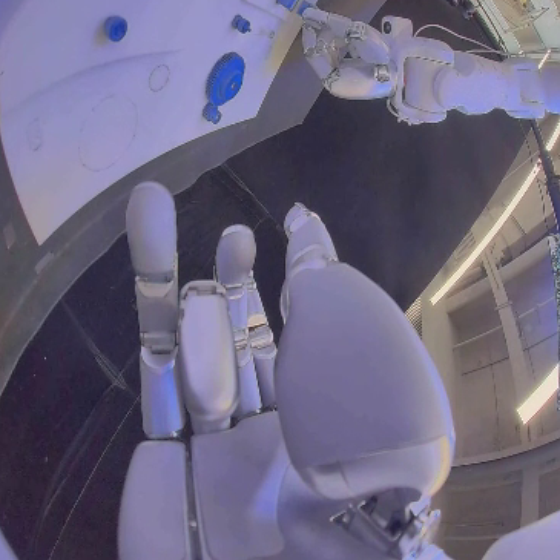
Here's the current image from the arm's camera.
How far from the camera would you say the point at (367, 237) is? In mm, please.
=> 1032 millimeters
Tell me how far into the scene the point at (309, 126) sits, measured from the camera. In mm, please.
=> 829 millimeters
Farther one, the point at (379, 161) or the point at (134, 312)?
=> the point at (379, 161)
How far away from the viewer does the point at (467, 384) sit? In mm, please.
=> 1672 millimeters
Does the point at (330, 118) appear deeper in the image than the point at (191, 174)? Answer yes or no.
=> yes
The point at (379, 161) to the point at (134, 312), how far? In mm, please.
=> 1136 millimeters
